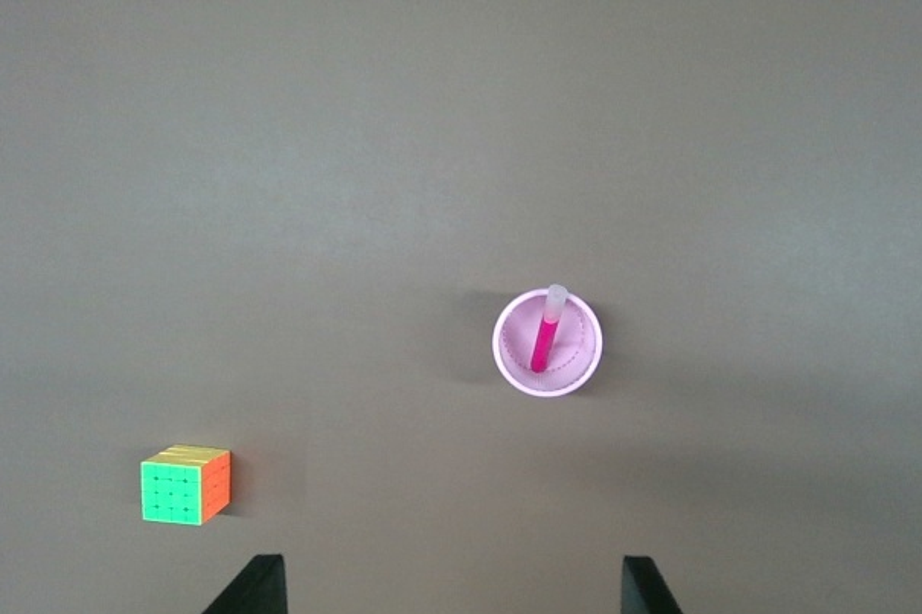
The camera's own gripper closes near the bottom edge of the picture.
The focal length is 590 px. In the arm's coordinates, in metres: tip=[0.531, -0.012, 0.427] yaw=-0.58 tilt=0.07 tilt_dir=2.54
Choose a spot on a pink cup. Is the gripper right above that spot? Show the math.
Pink cup: at (576, 346)
Where the gripper would land: (511, 396)
Offset right in the image ~ 0.064 m
Offset up in the image ~ 0.049 m
Image right, in the arm's axes = (cos(yaw), sin(yaw)) = (cos(-0.58), sin(-0.58)) = (0.836, -0.548)
Image up, in the arm's axes = (-sin(yaw), cos(yaw)) = (0.548, 0.836)
Move = offset right * image right + offset up * image up = 0.064 * (0.836, -0.548) + 0.049 * (0.548, 0.836) = (0.080, 0.006) m
New position = tip + move = (0.531, -0.012) + (0.080, 0.006) = (0.611, -0.006) m
Length of the move = sqrt(0.080**2 + 0.006**2) = 0.080 m
Lined up (within 0.02 m)? 0.080 >= 0.02, so no
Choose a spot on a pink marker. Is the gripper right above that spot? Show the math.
Pink marker: at (557, 296)
Where the gripper would land: (511, 396)
Offset right in the image ~ 0.041 m
Offset up in the image ~ 0.094 m
Image right, in the arm's axes = (cos(yaw), sin(yaw)) = (cos(-0.58), sin(-0.58)) = (0.836, -0.548)
Image up, in the arm's axes = (-sin(yaw), cos(yaw)) = (0.548, 0.836)
Move = offset right * image right + offset up * image up = 0.041 * (0.836, -0.548) + 0.094 * (0.548, 0.836) = (0.086, 0.056) m
New position = tip + move = (0.531, -0.012) + (0.086, 0.056) = (0.617, 0.044) m
Length of the move = sqrt(0.086**2 + 0.056**2) = 0.103 m
Lined up (within 0.02 m)? 0.103 >= 0.02, so no
